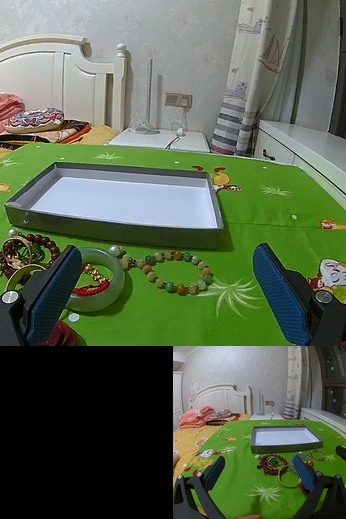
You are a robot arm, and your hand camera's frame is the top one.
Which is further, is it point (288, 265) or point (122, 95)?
point (122, 95)

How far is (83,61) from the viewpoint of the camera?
4.607 feet

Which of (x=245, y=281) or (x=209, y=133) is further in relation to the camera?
(x=209, y=133)

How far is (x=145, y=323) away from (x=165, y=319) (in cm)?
1.9

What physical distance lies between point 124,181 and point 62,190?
0.373ft

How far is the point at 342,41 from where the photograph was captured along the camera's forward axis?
2.724ft

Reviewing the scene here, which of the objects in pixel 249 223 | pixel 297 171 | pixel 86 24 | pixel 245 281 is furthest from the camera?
pixel 86 24

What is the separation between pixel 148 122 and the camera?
1.57 metres

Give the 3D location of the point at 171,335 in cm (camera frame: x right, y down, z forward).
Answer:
(-0.1, 13.9, 17.2)

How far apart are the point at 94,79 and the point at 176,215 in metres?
1.41

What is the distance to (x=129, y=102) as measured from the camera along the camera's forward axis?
153.7 cm

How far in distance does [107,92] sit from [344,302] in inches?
62.93

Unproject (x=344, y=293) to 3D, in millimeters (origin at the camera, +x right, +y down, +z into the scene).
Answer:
(204, 139, 201)

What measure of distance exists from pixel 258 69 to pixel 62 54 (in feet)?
4.18

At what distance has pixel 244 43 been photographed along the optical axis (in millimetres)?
1108

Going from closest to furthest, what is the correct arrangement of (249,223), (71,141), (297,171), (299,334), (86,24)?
(299,334) < (249,223) < (297,171) < (71,141) < (86,24)

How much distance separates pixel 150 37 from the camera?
1.37m

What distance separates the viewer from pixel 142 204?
367 mm

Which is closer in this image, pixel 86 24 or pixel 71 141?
pixel 71 141

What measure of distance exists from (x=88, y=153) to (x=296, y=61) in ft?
3.20

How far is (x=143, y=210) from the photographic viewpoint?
13.77 inches

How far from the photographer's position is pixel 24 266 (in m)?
0.21

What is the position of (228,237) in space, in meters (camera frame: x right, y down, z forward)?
(0.074, 0.086, 0.308)
